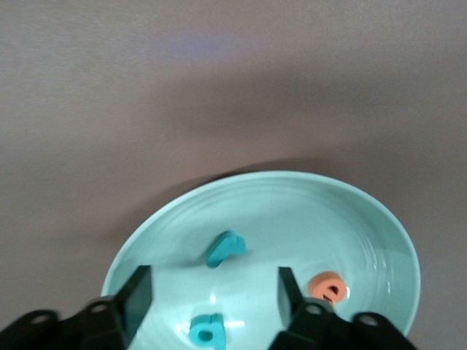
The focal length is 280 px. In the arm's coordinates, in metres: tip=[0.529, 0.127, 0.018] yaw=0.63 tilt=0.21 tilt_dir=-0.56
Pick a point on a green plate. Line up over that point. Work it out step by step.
Green plate: pixel (379, 219)
Going straight down, the gripper lands at: (215, 261)
Offset right in the image ≈ 0.098 m
Offset up in the image ≈ 0.031 m
Image right, in the arm's axes = (cos(yaw), sin(yaw)) = (cos(0.63), sin(0.63)) = (0.808, 0.589)
Image up, in the arm's axes = (-sin(yaw), cos(yaw)) = (-0.589, 0.808)
Move = offset right × image right + offset up × image up = 0.098 × (0.808, 0.589) + 0.031 × (-0.589, 0.808) = (0.061, 0.083) m
Goal = tip + move = (0.529, 0.127) + (0.061, 0.083) = (0.590, 0.210) m
Length of the move = √(0.061² + 0.083²) = 0.103 m
Lined up before moving (within 0.02 m)? 0.103 ≥ 0.02, so no
